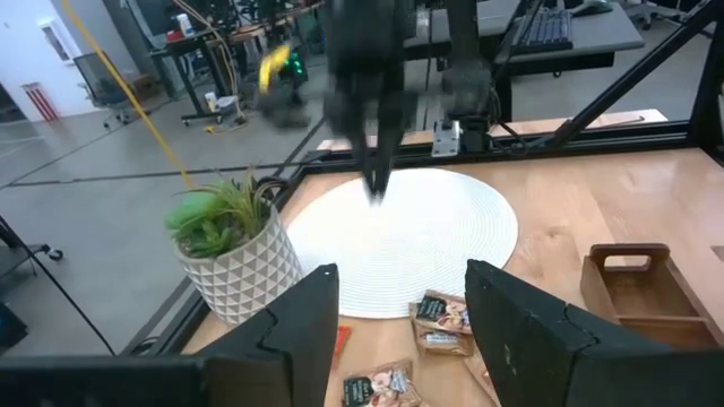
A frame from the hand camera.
How far is the wooden tray near 639,295 laterally from where the fingertips are? Report lengths in centimeters.
Right: 28.5 cm.
How far up or down in the gripper frame must the TCP shift to be aligned with the wooden tray near 639,295? Report lengths in centimeters.
Down: 16.6 cm.
By how much should the gripper move forward to bring its tips level with the wooden tray near 639,295? Report lengths in centimeters.
24.1 cm.
